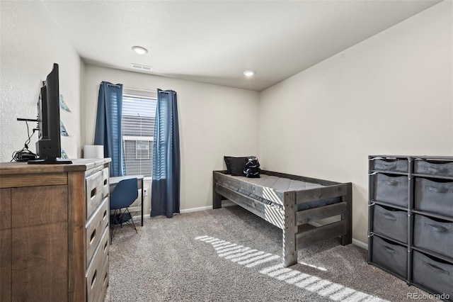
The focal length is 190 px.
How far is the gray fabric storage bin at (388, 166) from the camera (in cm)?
181.0
